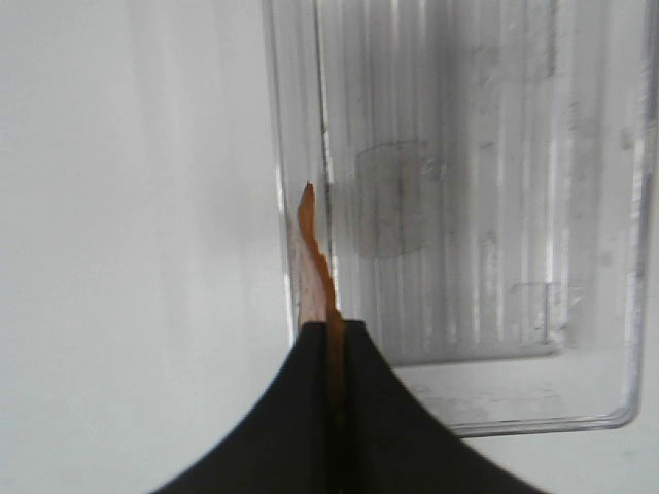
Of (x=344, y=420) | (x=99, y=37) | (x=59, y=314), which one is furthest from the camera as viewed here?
(x=59, y=314)

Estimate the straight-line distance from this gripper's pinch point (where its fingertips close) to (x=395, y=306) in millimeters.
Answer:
125

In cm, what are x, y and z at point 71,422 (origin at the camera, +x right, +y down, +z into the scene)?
(-12.6, 9.8, 25.3)

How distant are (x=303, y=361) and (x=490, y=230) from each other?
0.161 m

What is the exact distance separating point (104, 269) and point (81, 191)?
0.037m

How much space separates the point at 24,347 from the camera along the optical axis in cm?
24.6

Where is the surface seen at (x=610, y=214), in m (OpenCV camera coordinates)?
(0.128, -0.005, 0.232)

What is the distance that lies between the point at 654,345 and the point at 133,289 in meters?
0.249

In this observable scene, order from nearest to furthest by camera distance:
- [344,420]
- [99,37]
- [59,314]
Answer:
[344,420] < [99,37] < [59,314]

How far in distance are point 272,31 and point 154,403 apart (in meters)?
0.184

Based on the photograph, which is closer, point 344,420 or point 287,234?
point 344,420

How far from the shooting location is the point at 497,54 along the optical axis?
0.718 ft

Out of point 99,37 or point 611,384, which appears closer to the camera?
point 99,37

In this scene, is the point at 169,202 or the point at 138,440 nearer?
the point at 169,202

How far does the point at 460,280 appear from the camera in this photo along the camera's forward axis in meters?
0.239

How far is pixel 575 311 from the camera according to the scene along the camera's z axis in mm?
242

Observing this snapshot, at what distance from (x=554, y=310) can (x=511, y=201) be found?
0.188ft

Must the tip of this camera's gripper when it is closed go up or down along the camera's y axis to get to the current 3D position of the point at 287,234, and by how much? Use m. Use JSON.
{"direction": "up", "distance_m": 0.027}

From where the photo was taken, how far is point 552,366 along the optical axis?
0.811ft

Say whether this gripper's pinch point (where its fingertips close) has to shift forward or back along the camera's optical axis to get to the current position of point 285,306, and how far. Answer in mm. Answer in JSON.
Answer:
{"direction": "forward", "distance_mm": 121}

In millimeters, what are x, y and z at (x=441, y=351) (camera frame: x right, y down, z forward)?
(55, 61, 246)

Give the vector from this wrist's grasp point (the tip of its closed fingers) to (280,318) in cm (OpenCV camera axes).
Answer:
(-2.2, 1.3, 12.3)

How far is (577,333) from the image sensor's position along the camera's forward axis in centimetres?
24.4

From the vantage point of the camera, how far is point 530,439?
254 millimetres

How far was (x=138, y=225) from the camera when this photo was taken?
236 mm

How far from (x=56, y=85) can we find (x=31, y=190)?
0.049 meters

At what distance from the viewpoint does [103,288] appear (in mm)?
241
